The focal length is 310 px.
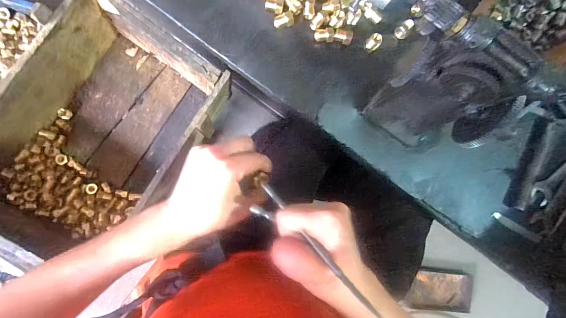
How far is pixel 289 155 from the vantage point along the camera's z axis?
1.835ft

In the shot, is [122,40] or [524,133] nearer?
[524,133]

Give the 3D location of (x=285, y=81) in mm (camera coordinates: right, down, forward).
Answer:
(3, -99, 401)

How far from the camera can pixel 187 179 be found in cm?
30.4

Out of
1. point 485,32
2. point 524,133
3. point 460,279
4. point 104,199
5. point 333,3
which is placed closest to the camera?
point 485,32

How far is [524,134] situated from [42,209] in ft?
2.362

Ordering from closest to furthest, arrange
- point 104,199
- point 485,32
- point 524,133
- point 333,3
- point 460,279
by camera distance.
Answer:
1. point 485,32
2. point 333,3
3. point 524,133
4. point 104,199
5. point 460,279

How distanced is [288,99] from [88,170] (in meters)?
0.375

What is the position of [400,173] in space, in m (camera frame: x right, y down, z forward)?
(0.157, 0.019, 0.421)

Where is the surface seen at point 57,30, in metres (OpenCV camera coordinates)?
(-0.304, -0.174, 0.423)

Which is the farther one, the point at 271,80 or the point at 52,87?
the point at 52,87

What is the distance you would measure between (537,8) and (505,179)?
24.8cm

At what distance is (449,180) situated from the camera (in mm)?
430

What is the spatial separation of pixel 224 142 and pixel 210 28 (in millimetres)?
595

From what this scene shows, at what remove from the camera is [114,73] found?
0.555m

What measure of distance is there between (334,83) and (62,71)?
1.350ft

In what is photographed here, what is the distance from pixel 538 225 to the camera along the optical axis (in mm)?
446

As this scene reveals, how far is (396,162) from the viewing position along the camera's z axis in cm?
41.9

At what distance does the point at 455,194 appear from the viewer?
43.3 centimetres

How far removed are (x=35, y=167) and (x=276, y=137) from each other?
0.393m

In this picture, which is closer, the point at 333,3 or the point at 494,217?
the point at 333,3

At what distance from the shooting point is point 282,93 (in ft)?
1.316

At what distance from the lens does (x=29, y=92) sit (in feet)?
1.456
